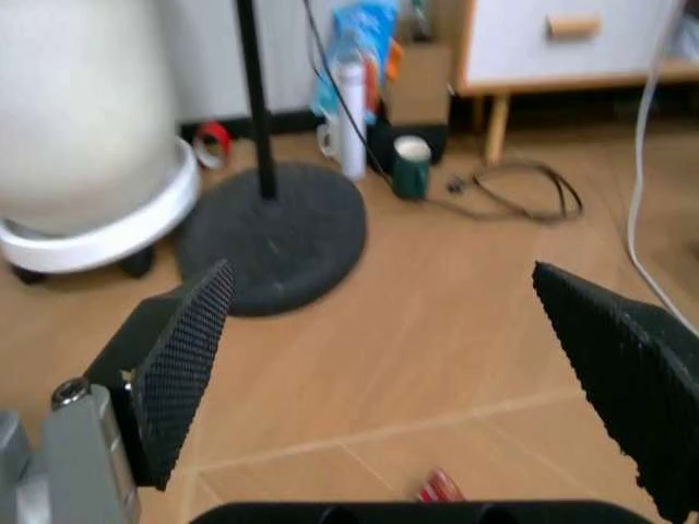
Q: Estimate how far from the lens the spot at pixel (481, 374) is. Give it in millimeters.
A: The spot at pixel (481, 374) lies at roughly 571 millimeters from the camera.
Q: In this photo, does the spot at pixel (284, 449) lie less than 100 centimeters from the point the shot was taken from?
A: Yes
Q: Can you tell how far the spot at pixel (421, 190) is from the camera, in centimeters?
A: From the lens, the spot at pixel (421, 190) is about 85.3 centimeters away.
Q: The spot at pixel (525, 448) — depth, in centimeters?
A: In camera coordinates, the spot at pixel (525, 448) has a depth of 49.5 centimeters.
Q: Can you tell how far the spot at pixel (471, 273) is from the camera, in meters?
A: The distance from the camera to the spot at pixel (471, 273) is 0.718 meters.
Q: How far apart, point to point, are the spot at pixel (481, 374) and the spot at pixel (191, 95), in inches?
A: The distance from the spot at pixel (481, 374) to the spot at pixel (191, 95) is 40.0 inches.
